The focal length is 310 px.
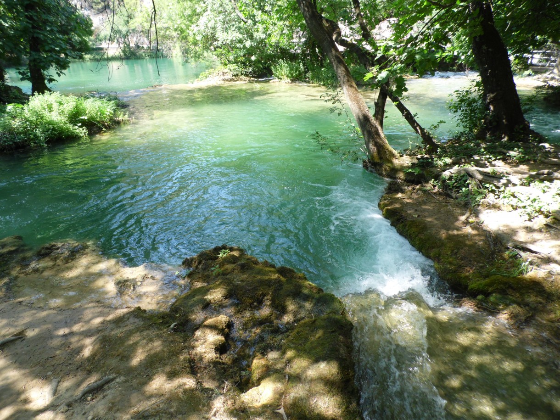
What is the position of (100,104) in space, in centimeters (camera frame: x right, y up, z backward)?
(-759, 445, -1311)

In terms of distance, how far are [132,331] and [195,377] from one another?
95 cm

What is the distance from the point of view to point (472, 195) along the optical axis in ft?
18.4

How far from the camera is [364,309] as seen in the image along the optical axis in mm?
3748

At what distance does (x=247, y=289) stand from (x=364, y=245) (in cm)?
258

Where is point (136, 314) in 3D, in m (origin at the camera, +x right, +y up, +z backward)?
(-1.61, -1.16, -3.45)

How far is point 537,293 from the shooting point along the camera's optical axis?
3.61 m

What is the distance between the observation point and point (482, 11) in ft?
22.2

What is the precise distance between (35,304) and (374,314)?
4.26 meters

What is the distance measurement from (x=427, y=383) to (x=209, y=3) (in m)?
28.5

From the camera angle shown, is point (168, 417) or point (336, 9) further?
point (336, 9)

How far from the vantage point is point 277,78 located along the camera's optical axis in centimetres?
2591

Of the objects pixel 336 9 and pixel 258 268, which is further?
pixel 336 9

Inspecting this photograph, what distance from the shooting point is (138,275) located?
4.71 metres

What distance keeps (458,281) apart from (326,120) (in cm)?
1076

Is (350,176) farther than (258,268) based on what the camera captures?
Yes

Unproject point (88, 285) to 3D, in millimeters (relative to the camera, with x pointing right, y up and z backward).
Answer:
(-2764, -1088, -4473)

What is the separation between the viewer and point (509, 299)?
12.0 feet

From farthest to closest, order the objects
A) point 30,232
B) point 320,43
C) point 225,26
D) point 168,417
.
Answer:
1. point 225,26
2. point 320,43
3. point 30,232
4. point 168,417

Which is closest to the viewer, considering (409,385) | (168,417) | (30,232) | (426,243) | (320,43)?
(168,417)

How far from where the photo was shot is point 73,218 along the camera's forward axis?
6602 millimetres

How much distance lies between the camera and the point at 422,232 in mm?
5184

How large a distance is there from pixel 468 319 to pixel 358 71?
463 inches
